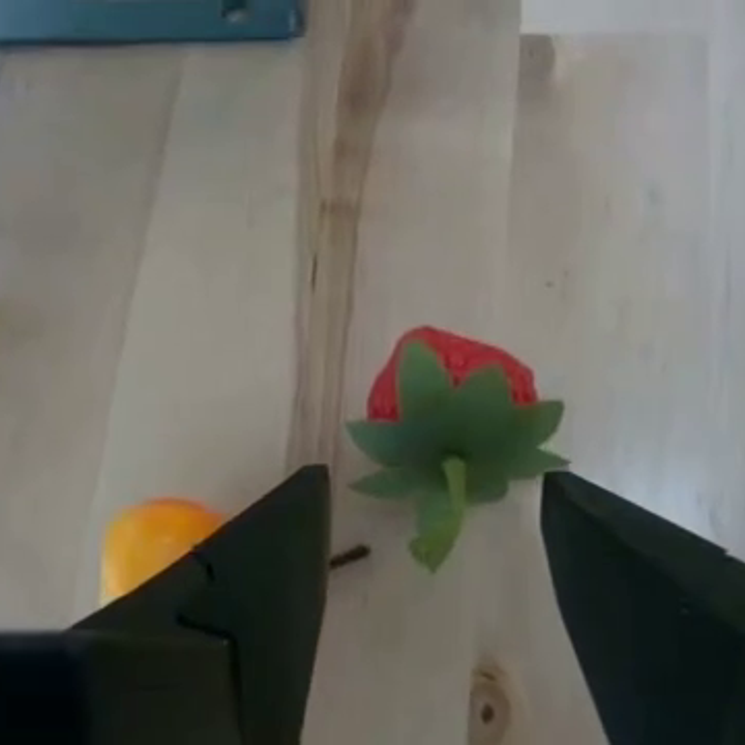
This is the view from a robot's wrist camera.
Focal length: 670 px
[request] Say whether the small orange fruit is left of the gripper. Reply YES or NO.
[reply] YES.
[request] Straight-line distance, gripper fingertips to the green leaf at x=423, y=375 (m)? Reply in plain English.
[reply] Straight-line range from the fingertips to the green leaf at x=423, y=375: 0.020 m.
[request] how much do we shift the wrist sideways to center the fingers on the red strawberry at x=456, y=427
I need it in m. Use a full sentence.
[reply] To be in line with the red strawberry at x=456, y=427, the fingertips should slide 0.003 m right.
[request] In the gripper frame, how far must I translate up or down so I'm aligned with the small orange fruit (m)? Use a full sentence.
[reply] To bring the jaws onto the small orange fruit vertically in the wrist view, the gripper should travel 0.015 m down.
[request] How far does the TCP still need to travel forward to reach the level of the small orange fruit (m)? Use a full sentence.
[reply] Only counting the approach direction, the small orange fruit is forward of the fingertip plane by 0.012 m.
